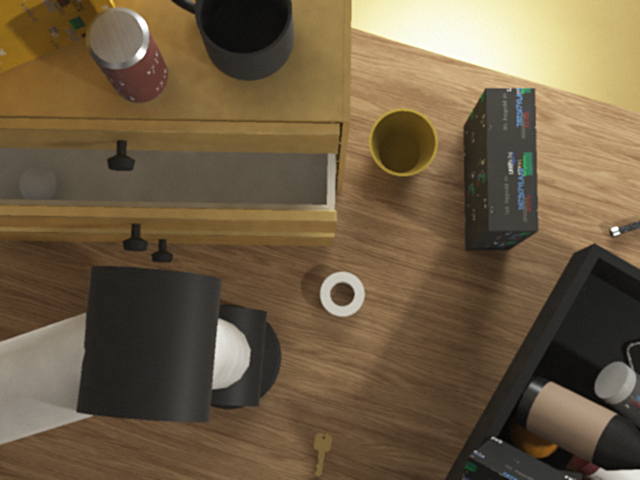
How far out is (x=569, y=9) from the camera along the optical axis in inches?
90.60

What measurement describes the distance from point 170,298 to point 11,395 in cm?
15.0

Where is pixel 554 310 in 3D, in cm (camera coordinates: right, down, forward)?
(28.1, 8.4, 143.1)

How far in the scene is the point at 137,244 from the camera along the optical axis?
1.261 meters

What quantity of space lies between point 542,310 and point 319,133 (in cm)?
52.3

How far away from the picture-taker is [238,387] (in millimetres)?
1318

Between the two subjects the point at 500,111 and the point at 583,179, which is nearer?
the point at 500,111

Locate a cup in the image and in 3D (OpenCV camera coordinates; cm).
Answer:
(403,142), at (10.9, -12.7, 155.7)

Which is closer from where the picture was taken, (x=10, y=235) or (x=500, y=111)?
(x=500, y=111)

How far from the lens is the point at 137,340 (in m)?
0.855

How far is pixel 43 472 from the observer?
4.969ft

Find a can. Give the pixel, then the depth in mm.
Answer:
(127, 54), 990 mm

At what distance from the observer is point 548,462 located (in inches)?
59.57

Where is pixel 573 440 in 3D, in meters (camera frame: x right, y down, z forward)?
(0.291, 0.230, 1.372)

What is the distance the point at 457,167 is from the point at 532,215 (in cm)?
23.7

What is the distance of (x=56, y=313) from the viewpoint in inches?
60.51

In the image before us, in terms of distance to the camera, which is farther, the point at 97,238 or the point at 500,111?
the point at 97,238

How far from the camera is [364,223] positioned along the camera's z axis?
1.550 meters

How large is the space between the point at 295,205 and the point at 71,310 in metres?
0.432
